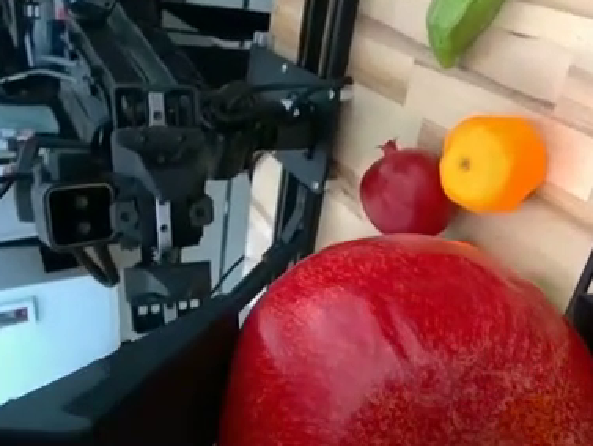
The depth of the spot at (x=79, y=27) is fifty-seven centimetres.
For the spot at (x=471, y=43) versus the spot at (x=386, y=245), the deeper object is the spot at (x=471, y=43).
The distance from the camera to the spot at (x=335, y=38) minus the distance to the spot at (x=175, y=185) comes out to seventeen centimetres.
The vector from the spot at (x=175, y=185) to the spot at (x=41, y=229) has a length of ten centimetres.
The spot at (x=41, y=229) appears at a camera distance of thirty-eight centimetres.
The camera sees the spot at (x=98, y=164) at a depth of thirty-nine centimetres.
